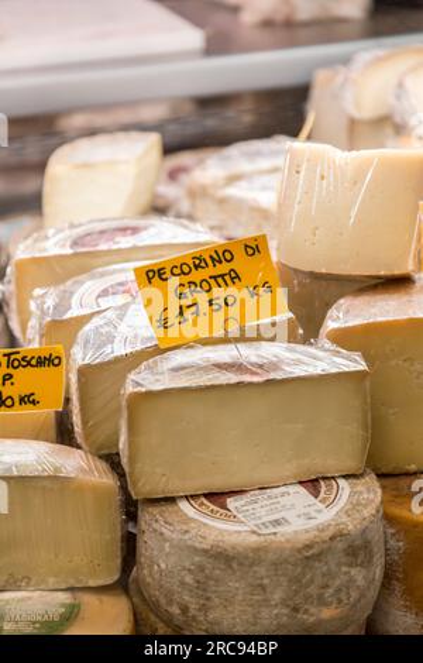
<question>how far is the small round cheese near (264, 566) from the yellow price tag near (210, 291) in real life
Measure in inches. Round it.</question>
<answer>Taking depth into account, the yellow price tag near (210, 291) and the small round cheese near (264, 566) are 10 in apart.</answer>
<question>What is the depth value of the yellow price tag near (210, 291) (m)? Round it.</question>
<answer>The depth of the yellow price tag near (210, 291) is 1.28 m.</answer>
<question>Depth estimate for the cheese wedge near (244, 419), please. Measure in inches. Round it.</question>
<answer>The cheese wedge near (244, 419) is at a depth of 47 in.</answer>
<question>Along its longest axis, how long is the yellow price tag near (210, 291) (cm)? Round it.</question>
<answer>In real life, the yellow price tag near (210, 291) is about 11 cm long.</answer>
